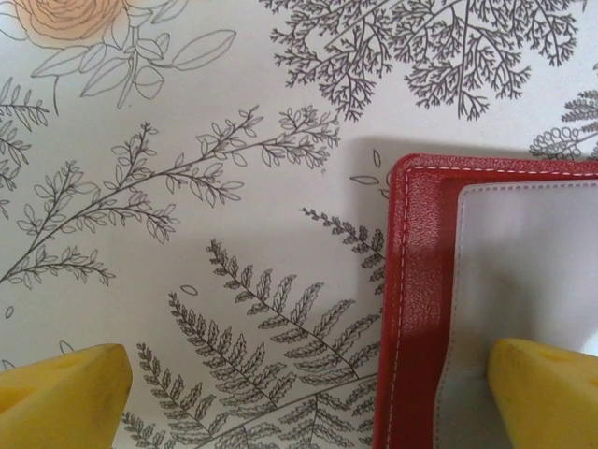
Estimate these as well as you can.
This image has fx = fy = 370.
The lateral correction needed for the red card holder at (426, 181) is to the right.
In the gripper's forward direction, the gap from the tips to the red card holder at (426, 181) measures 1.9cm.
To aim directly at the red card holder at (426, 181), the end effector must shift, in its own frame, up.
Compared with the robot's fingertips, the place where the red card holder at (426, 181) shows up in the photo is higher.
